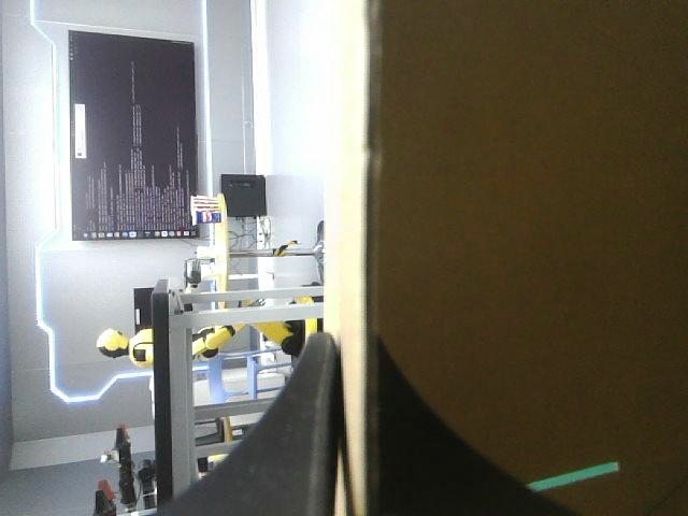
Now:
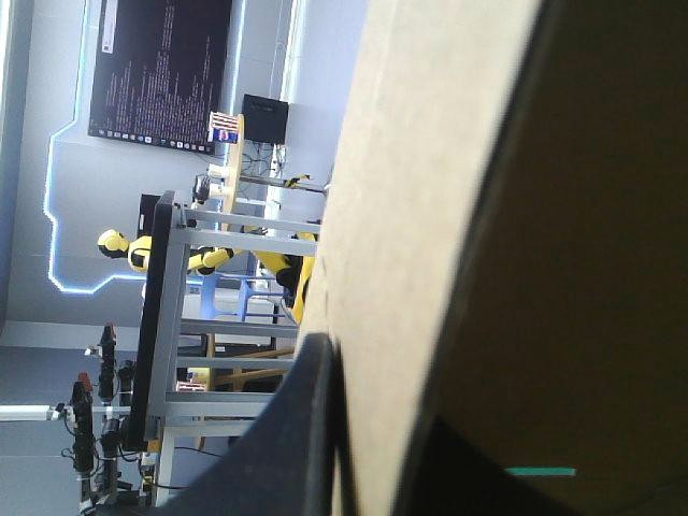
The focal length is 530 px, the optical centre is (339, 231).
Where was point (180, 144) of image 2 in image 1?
[164, 233]
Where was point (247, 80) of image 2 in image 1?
[221, 160]
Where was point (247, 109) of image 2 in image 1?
[225, 187]
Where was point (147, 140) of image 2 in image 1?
[132, 235]
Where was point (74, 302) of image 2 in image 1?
[81, 411]
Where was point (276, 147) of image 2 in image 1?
[260, 219]
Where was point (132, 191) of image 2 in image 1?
[124, 288]
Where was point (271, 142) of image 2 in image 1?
[254, 215]
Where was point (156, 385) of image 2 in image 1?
[179, 478]
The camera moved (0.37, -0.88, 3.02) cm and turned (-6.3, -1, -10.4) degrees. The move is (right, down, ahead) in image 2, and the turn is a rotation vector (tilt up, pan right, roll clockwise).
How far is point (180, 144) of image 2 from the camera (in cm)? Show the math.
Match in image 1: (164, 233)
Lens distortion: small
Corrected for the turn = (164, 233) rotated by (6.3, 1, 10.4) degrees = (180, 144)
Parallax in x = 180 - 180 = 0 px, too small to triangulate
Depth ≈ 591.6 cm
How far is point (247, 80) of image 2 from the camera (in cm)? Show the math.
Match in image 1: (221, 160)
Lens distortion: small
Corrected for the turn = (221, 160) rotated by (6.3, 1, 10.4) degrees = (248, 80)
Parallax in x = 248 - 247 = 1 px, too small to triangulate
Depth ≈ 603.0 cm
